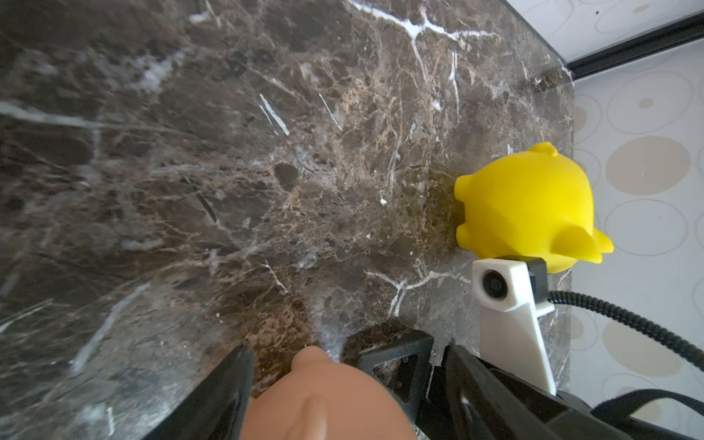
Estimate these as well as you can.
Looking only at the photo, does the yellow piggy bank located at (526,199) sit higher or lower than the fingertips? higher
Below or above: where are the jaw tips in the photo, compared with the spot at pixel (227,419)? above
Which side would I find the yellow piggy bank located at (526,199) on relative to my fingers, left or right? right
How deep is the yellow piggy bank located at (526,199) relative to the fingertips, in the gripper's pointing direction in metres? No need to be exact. 0.13 m
